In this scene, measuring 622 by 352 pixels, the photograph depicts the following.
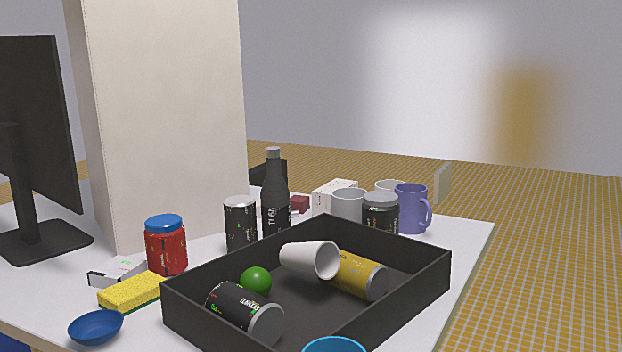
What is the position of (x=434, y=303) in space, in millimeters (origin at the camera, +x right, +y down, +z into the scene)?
(212, 218, 856)

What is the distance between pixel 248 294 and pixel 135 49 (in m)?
0.547

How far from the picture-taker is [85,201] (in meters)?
1.416

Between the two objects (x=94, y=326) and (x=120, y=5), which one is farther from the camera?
(x=120, y=5)

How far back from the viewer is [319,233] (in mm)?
1069

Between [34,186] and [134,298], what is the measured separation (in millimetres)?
419

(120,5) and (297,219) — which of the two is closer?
(120,5)

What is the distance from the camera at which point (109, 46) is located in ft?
3.127

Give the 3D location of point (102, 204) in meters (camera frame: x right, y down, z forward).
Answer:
(-0.473, 0.064, 1.128)

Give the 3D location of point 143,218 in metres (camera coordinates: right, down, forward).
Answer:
(-0.360, 0.091, 1.068)

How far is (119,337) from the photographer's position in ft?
2.583

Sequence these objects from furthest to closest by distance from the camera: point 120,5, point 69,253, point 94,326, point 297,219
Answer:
point 297,219 > point 69,253 > point 120,5 > point 94,326

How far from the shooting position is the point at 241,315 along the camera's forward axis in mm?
718

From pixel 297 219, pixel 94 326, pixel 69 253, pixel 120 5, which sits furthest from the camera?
pixel 297 219

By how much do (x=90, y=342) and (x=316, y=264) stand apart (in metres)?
0.381

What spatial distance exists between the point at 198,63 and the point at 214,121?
0.130 m

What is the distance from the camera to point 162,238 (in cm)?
94.4

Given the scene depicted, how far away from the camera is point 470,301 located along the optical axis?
2.613m

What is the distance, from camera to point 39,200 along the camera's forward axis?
1442 mm

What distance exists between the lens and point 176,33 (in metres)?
1.014

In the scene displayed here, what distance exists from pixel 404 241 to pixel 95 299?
0.572 metres

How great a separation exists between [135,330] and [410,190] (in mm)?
672
